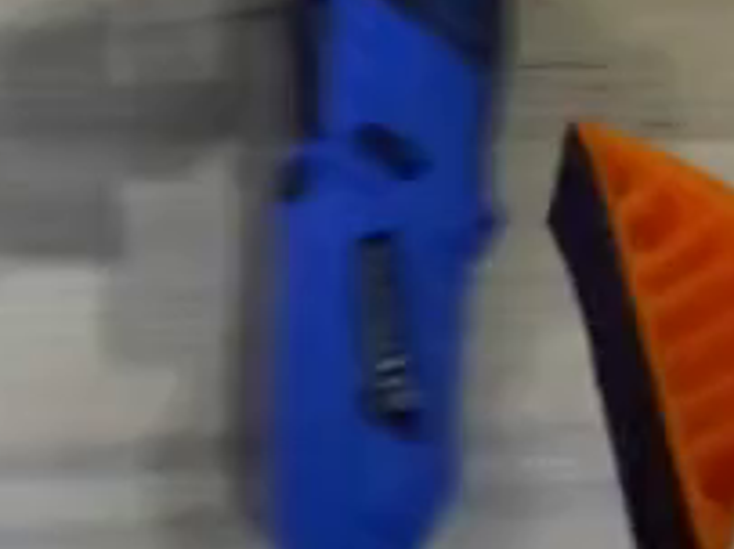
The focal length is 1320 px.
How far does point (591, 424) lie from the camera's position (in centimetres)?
37.6

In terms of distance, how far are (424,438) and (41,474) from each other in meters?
0.101

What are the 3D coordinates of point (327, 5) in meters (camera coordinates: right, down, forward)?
(-0.009, -0.063, 0.307)

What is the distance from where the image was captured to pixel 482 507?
373mm

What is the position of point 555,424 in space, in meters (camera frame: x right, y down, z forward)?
(0.050, 0.040, 0.373)

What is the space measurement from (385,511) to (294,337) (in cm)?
4.5

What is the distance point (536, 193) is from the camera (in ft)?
1.183

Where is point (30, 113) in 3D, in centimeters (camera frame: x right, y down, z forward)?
(-8.5, -4.0, 32.5)

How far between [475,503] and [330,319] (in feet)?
0.283

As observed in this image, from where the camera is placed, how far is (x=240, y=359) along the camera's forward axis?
34.9 centimetres

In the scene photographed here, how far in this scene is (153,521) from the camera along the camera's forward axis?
1.155 ft

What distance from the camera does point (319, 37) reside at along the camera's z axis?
31.0cm

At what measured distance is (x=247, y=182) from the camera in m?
0.341

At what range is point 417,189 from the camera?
31.2 cm

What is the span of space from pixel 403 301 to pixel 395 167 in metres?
0.031

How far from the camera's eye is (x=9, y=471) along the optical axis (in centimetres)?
34.1

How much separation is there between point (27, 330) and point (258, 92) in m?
0.085
